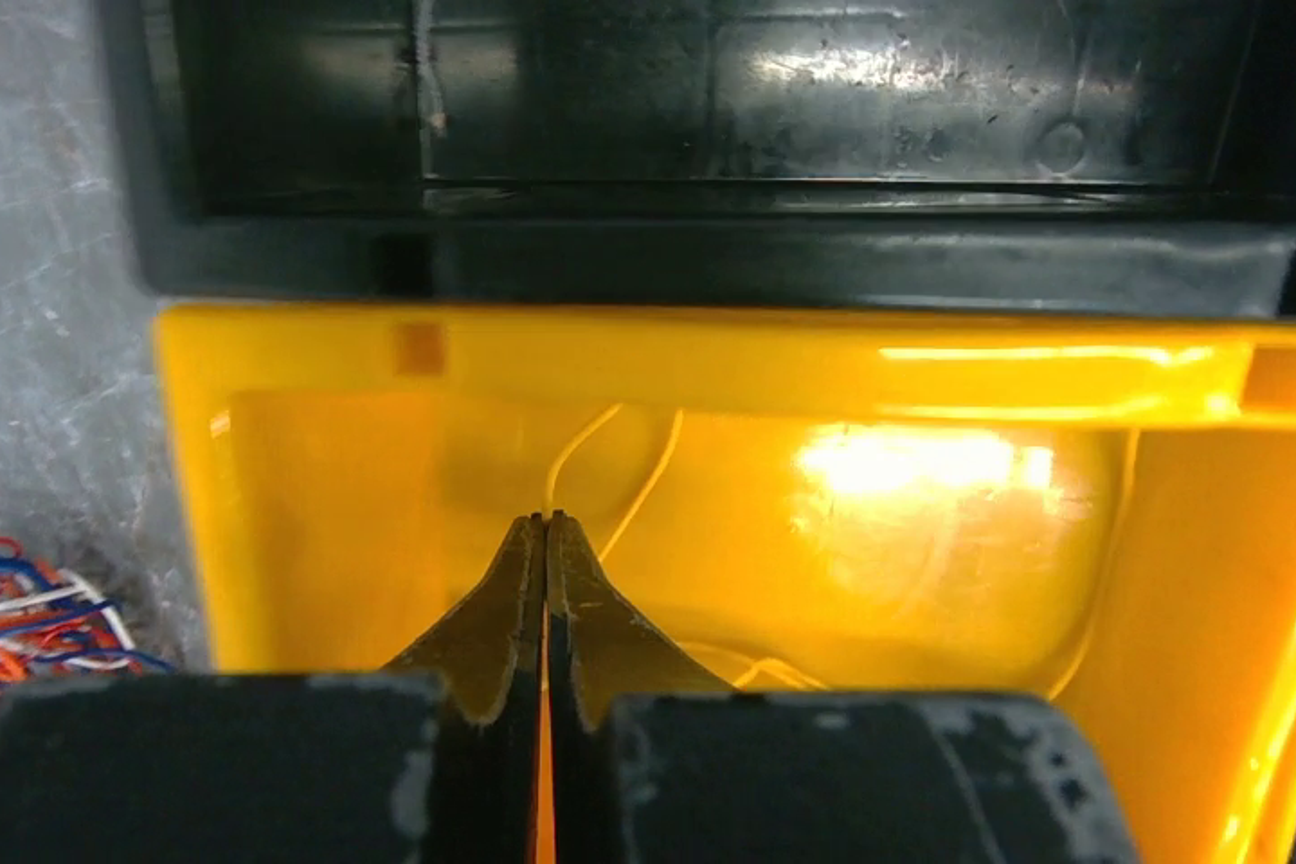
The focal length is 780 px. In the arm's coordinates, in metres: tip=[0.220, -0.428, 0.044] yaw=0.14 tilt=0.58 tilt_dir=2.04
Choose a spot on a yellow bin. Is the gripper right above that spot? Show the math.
Yellow bin: pixel (897, 499)
Where the gripper would land: (572, 482)
Gap right in the picture: about 0.070 m
Gap up in the picture: about 0.000 m
Picture right, in the arm's axes = (cos(yaw), sin(yaw)) = (cos(0.14), sin(0.14)) = (0.990, 0.140)
Picture up, in the arm's axes = (-sin(yaw), cos(yaw)) = (-0.140, 0.990)
Move = gap right * picture right + gap up * picture up = 0.070 * (0.990, 0.140) + 0.000 * (-0.140, 0.990) = (0.069, 0.010) m
New position = tip + move = (0.220, -0.428) + (0.069, 0.010) = (0.289, -0.418) m
Distance to move = sqrt(0.069^2 + 0.010^2) = 0.070 m
Lined up (within 0.02 m)? 0.070 >= 0.02, so no
